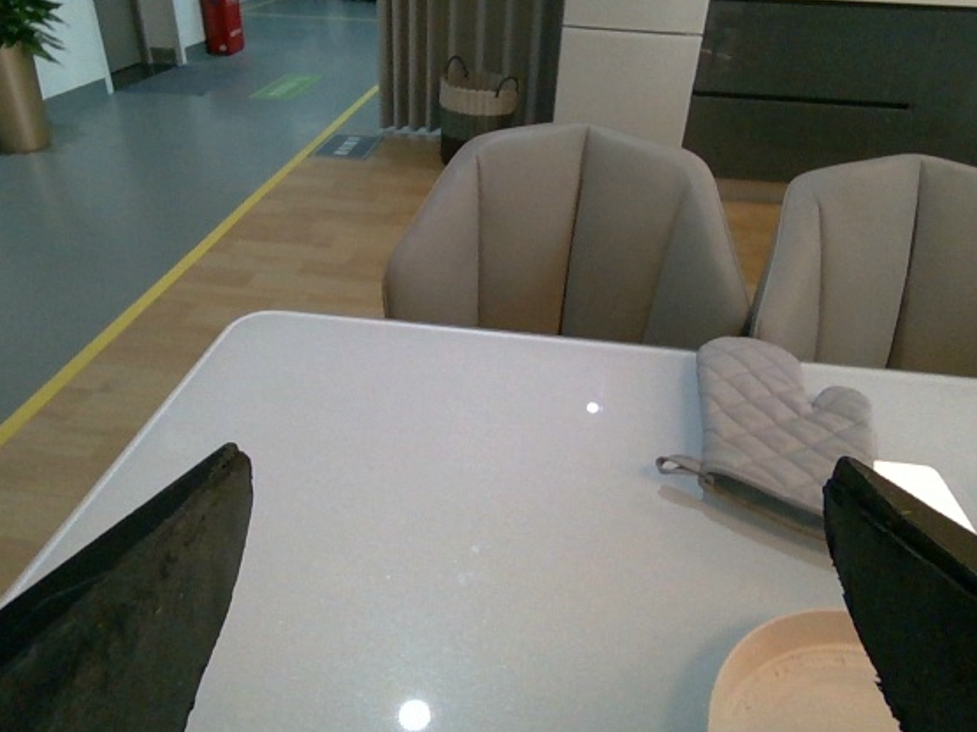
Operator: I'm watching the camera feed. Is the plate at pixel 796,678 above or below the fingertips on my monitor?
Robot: Below.
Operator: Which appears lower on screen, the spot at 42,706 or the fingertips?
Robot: The spot at 42,706.
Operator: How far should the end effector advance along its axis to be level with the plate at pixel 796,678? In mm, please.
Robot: 186 millimeters.
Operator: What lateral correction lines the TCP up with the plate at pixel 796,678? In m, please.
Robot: 0.194 meters right.
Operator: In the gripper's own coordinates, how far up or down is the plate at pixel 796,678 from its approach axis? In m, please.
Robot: 0.335 meters down.
